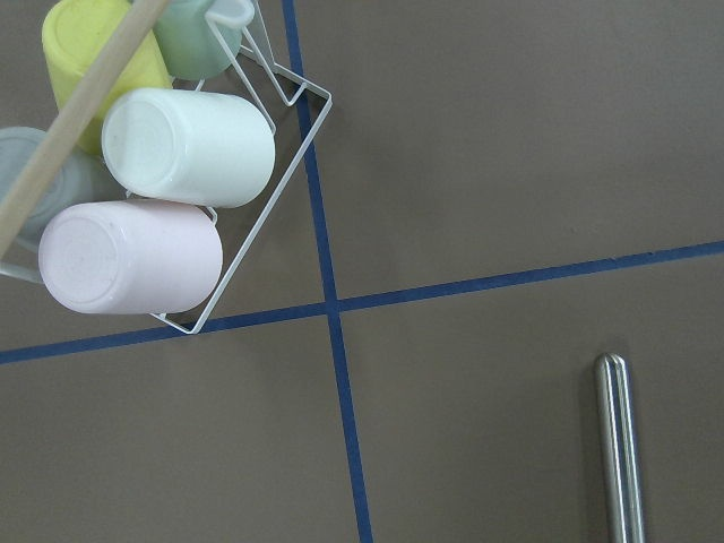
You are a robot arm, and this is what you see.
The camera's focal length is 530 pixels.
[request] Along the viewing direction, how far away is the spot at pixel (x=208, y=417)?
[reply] 41.4 cm
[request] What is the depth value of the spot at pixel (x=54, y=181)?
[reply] 27.8 cm
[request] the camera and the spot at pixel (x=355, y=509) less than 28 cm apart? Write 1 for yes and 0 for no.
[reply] 0
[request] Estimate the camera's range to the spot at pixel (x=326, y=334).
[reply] 42.2 cm
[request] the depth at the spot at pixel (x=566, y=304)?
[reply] 42.6 cm
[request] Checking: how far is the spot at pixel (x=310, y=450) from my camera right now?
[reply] 41.1 cm
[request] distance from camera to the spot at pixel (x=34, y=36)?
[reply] 45.3 cm
